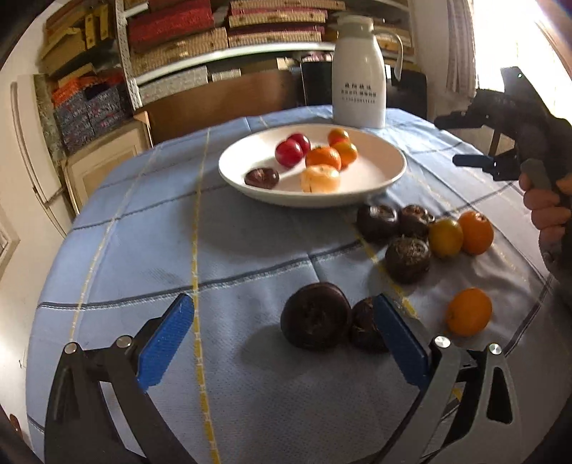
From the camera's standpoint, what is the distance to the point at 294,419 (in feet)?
0.316

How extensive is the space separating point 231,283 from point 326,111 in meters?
0.607

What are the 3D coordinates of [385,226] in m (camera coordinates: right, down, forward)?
(0.093, -0.008, 0.185)

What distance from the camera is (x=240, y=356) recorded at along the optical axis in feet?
0.430

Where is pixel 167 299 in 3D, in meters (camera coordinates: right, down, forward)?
(-0.102, 0.057, 0.169)

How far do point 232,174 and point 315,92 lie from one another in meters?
1.087

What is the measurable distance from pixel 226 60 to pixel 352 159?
115.9 centimetres

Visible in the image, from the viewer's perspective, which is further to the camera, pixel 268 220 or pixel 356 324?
pixel 268 220

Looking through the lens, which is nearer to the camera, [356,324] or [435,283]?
[356,324]

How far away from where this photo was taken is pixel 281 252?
20.0cm

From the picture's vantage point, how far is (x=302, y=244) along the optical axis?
0.204 m

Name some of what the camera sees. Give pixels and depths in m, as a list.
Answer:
- blue checked tablecloth (142, 221): 0.261 m
- white thermos jug (359, 71): 0.370 m

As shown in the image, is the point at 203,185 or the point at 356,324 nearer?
the point at 356,324

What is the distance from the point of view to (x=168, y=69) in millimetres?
786

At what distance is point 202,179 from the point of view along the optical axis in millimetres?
328

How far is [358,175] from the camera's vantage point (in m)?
0.275

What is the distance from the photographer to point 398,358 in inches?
2.88

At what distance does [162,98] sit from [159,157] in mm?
759
